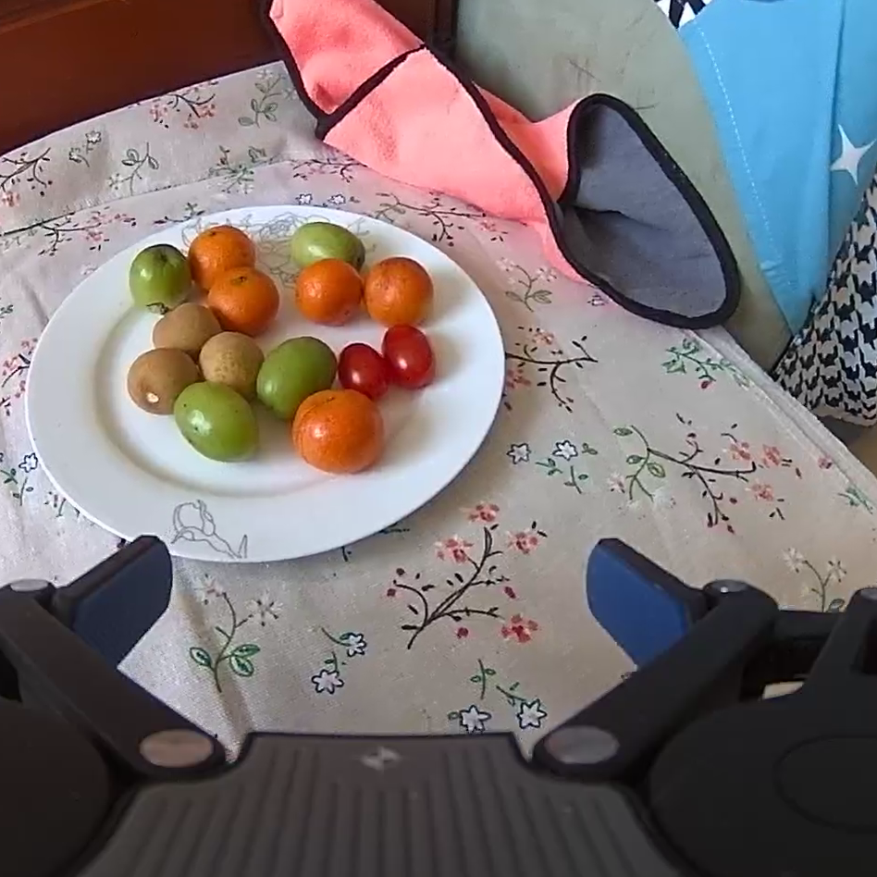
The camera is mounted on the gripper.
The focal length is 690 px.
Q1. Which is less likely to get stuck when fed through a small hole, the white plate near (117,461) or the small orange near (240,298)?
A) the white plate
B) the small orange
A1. B)

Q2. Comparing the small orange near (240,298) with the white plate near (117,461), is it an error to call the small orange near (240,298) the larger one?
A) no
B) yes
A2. B)

